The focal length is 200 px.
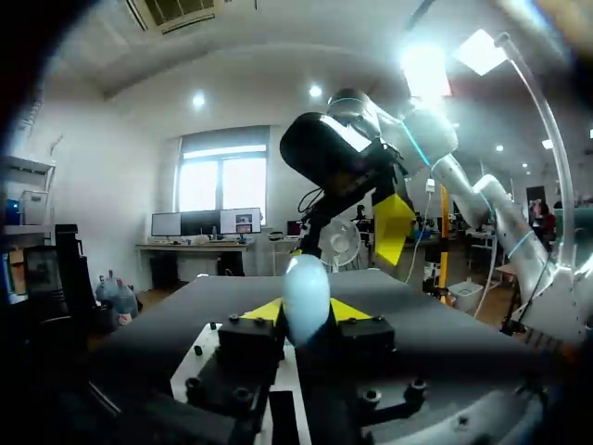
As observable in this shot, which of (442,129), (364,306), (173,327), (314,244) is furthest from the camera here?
(364,306)

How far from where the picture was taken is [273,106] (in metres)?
2.284

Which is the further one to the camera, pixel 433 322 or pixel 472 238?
pixel 472 238

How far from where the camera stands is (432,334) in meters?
0.234

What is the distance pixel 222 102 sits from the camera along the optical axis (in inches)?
78.73

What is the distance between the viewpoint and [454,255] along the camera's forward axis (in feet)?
5.180

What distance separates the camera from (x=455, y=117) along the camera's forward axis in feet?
6.401

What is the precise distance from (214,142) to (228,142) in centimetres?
25.2

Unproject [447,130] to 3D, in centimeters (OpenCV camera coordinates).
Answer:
(24.7, -16.7, 23.9)

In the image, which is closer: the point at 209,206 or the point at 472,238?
the point at 472,238

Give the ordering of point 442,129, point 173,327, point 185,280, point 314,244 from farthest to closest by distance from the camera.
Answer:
point 185,280 > point 173,327 > point 442,129 > point 314,244

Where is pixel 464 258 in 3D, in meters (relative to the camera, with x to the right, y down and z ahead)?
(1.723, 0.340, 1.565)

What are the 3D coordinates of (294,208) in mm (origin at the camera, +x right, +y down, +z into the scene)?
(-158, -268, 2803)

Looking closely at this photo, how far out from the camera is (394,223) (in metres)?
0.109

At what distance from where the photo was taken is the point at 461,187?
44.7 centimetres

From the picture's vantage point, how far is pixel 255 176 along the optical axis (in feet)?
9.492

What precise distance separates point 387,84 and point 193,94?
241.4 centimetres

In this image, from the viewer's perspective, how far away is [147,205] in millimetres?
2228

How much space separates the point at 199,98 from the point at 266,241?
216.4cm

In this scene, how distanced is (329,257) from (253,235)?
157.1 centimetres

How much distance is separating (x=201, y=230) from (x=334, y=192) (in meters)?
2.601

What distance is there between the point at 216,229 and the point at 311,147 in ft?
8.280

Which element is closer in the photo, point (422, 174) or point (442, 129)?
point (442, 129)
